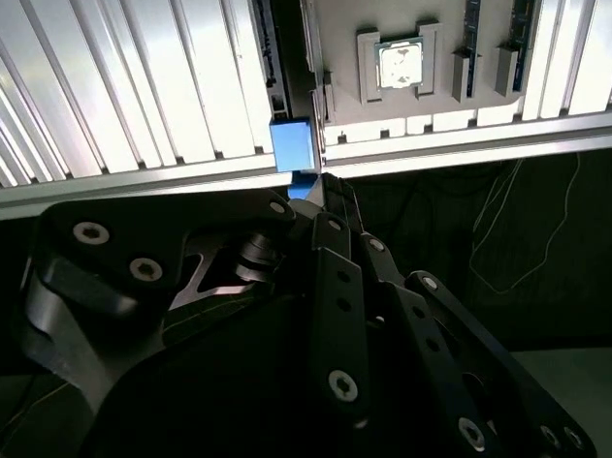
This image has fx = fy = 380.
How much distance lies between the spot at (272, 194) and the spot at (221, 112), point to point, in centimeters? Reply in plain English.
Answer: Taking depth into account, the spot at (272, 194) and the spot at (221, 112) are 25.4 cm apart.
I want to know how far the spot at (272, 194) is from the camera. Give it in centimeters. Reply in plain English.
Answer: The z-distance from the camera to the spot at (272, 194) is 12.1 cm.
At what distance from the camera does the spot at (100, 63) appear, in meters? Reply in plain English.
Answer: Along the camera's viewing axis, the spot at (100, 63) is 0.325 m out.
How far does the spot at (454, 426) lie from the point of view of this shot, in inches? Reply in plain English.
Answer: From the viewpoint of this photo, the spot at (454, 426) is 2.6 in away.
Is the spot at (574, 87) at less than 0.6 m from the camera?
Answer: Yes.
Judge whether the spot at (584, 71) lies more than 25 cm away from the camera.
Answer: Yes.
